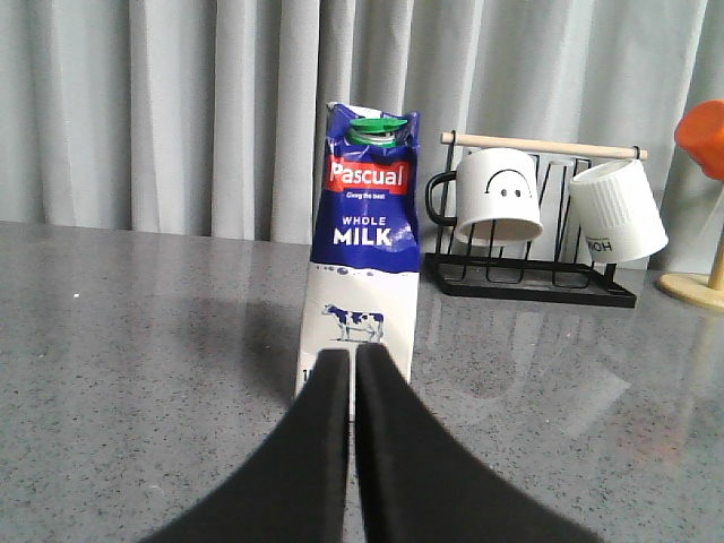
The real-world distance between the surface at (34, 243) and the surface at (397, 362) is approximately 21 inches.
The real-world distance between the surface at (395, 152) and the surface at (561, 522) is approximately 11 inches.
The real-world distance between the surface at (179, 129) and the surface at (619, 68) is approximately 24 inches.
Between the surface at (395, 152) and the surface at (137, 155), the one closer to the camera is the surface at (395, 152).
